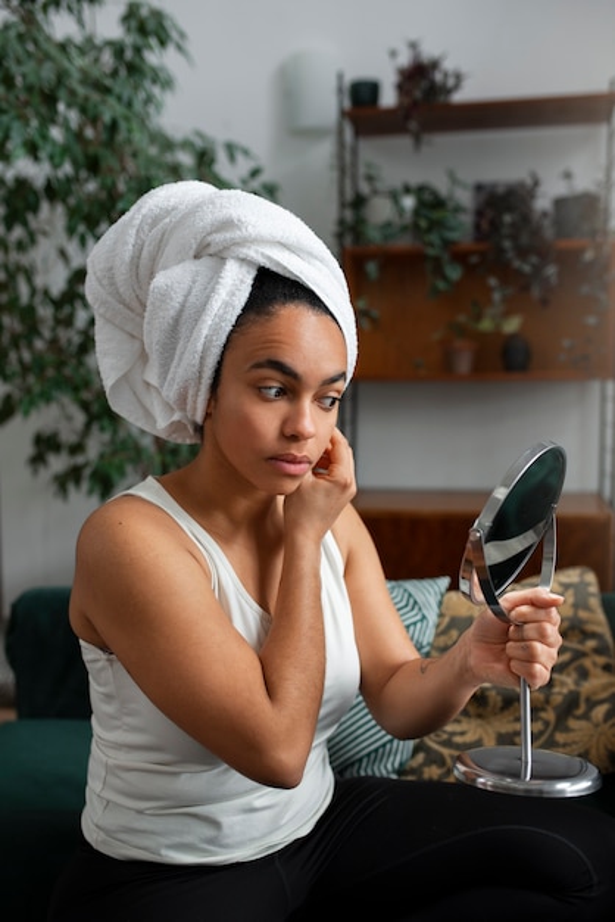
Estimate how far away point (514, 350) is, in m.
3.619
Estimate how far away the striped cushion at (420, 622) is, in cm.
175.0
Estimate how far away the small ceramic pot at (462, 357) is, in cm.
364.1
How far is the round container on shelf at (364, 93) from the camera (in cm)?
355.5
